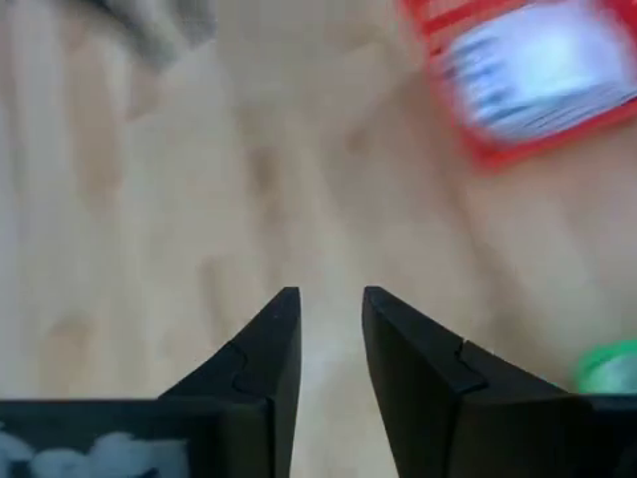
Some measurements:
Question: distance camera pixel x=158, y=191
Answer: 12.1 inches

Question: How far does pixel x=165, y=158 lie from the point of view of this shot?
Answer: 12.3 inches

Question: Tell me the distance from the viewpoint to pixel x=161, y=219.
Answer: 11.9 inches

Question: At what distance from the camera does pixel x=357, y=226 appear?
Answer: 10.7 inches

